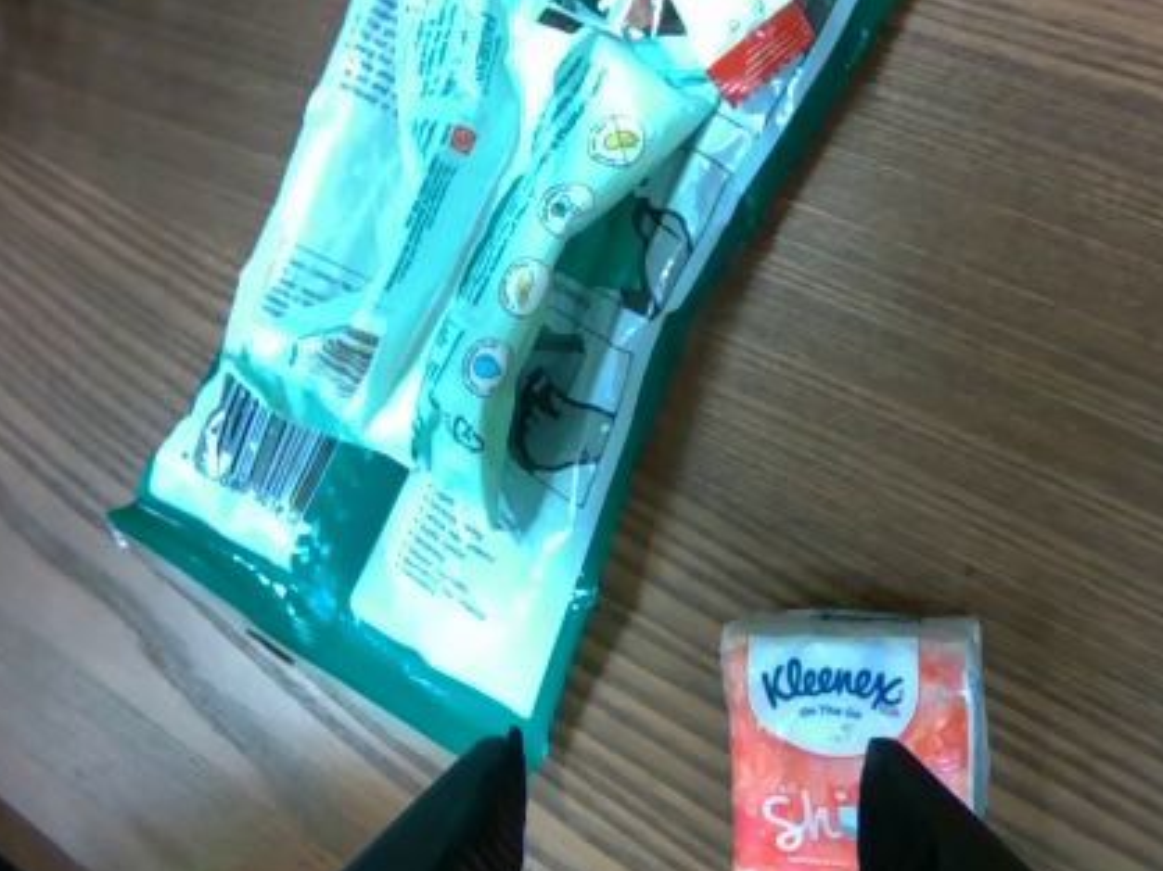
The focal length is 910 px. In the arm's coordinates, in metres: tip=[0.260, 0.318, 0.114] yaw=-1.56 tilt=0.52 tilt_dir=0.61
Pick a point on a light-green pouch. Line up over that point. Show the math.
Light-green pouch: at (429, 605)
Going straight down, the gripper lands at: (844, 608)
Offset right in the image ≈ -0.108 m
Offset up in the image ≈ -0.007 m
Image right, in the arm's axes = (cos(yaw), sin(yaw)) = (cos(-1.56), sin(-1.56)) = (0.011, -1.000)
Image up, in the arm's axes = (-sin(yaw), cos(yaw)) = (1.000, 0.011)
Move = offset right * image right + offset up * image up = -0.108 * (0.011, -1.000) + (-0.007) * (1.000, 0.011) = (-0.008, 0.108) m
New position = tip + move = (0.260, 0.318) + (-0.008, 0.108) = (0.252, 0.426) m
Length of the move = sqrt((-0.008)^2 + 0.108^2) = 0.108 m
Lined up before moving (within 0.02 m)? 0.108 >= 0.02, so no
